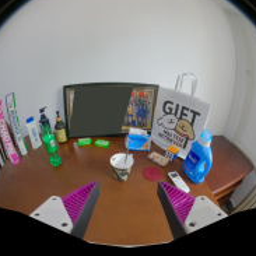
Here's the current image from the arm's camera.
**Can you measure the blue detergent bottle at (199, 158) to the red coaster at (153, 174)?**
22.4 cm

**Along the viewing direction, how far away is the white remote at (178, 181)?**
47.2 cm

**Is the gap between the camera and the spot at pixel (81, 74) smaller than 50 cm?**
no

